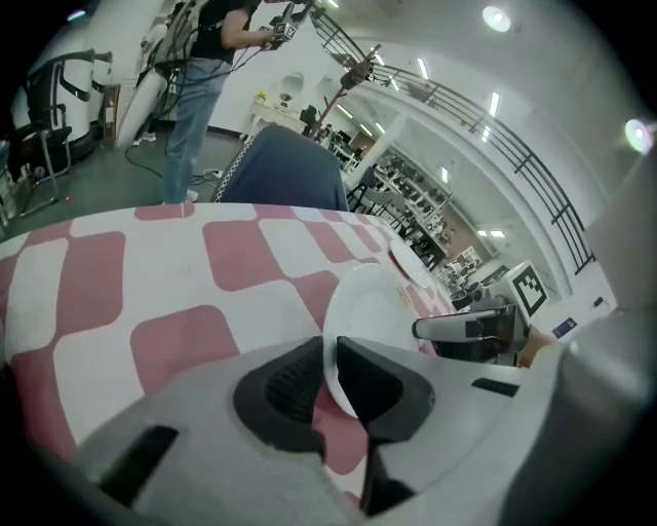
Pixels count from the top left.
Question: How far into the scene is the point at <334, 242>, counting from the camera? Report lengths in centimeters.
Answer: 25.0 centimetres

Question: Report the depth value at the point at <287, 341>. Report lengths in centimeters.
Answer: 11.6 centimetres

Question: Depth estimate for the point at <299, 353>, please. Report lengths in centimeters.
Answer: 8.0 centimetres

